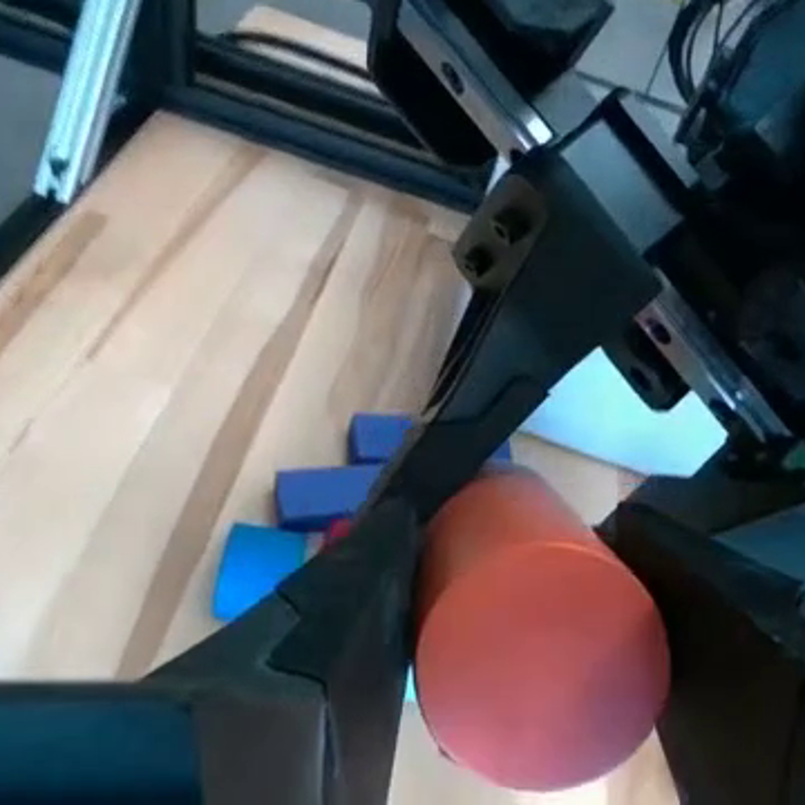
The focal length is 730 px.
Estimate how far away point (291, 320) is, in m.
0.391
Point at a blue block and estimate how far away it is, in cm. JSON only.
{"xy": [262, 557], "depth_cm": 28.3}
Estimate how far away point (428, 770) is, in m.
0.268
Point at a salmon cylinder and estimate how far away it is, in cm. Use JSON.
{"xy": [540, 656], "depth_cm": 8.1}
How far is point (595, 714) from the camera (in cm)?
8.2
